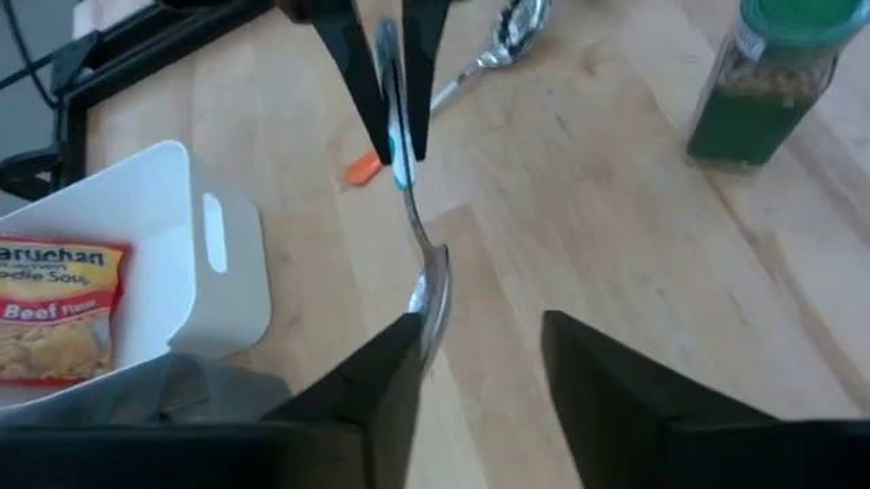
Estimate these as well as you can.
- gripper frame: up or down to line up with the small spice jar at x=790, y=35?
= up
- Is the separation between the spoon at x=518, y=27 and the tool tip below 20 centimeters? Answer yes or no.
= no
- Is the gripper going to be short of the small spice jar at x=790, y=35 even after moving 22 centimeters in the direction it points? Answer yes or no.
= no
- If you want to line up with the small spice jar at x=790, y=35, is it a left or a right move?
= right
